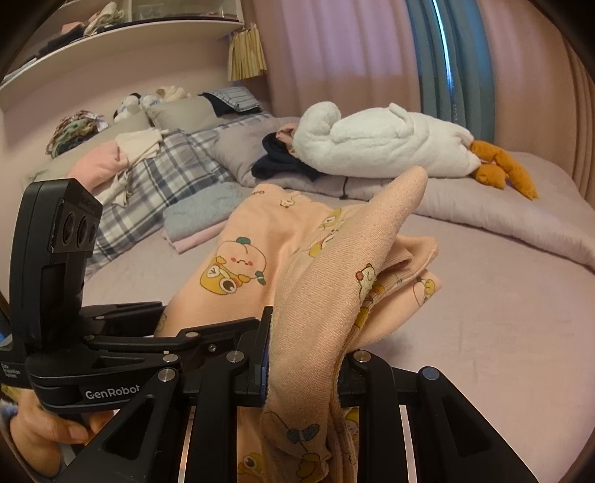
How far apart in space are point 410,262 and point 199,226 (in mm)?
464

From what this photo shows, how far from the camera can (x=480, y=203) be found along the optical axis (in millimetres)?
341

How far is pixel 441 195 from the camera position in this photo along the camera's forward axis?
39.3 cm

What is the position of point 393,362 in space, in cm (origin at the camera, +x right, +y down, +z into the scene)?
(10.2, 11.3, 20.6)

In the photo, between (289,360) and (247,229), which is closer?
(289,360)

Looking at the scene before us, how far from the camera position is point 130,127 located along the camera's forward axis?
66.6 centimetres

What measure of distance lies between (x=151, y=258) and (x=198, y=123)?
0.69 metres

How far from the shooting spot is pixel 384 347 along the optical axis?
224mm

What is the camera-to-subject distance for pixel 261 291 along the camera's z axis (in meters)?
0.14

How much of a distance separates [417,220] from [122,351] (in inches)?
19.20

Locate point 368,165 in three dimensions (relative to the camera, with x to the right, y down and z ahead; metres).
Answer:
(0.152, -0.189, 0.442)

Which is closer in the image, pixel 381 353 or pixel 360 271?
pixel 360 271

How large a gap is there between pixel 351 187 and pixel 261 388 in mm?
520

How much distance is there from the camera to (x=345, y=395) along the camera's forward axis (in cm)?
6.4

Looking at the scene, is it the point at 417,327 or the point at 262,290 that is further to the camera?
the point at 417,327

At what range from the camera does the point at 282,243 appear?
0.509 feet

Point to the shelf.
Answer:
(123, 40)

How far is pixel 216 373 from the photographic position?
2.58 inches
